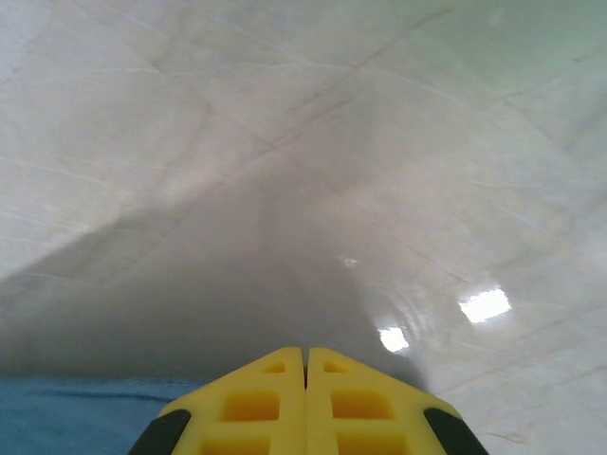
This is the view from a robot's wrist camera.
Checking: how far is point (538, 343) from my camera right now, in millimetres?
142 millimetres
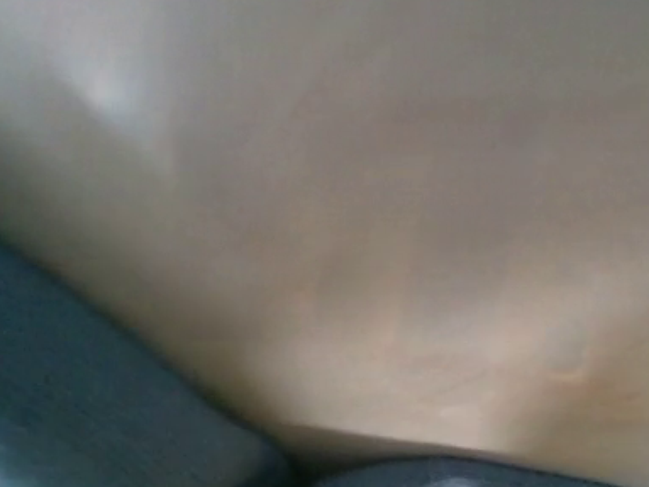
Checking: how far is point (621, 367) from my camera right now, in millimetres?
57 millimetres
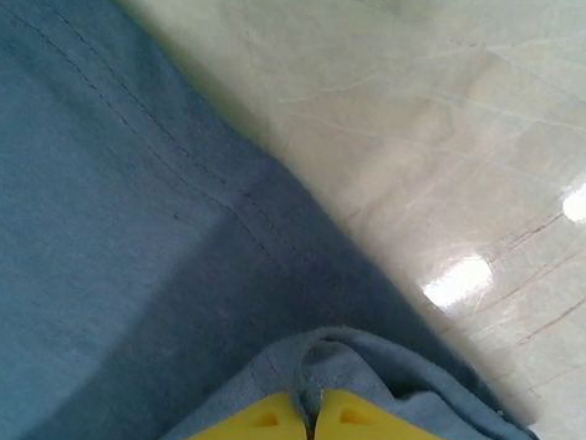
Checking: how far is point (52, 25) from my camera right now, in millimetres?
111 millimetres
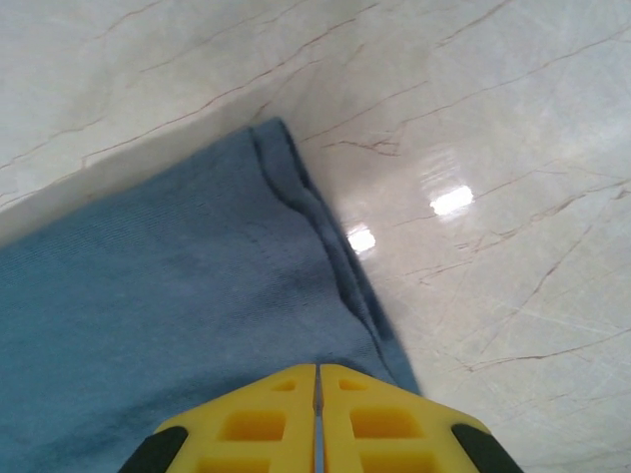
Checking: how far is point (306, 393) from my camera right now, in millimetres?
74 millimetres
